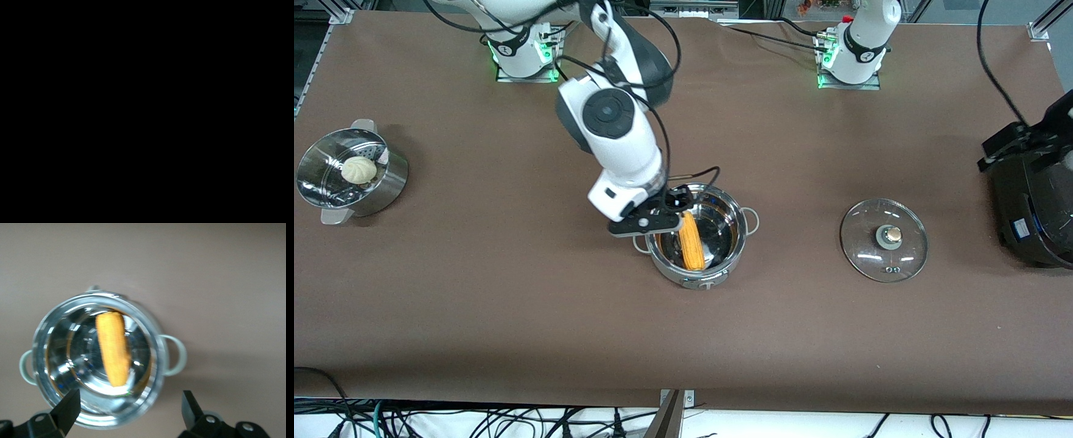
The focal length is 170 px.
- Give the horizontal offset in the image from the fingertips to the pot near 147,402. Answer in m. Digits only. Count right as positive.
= +0.018
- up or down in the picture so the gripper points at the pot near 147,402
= down
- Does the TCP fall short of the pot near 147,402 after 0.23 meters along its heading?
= Nope
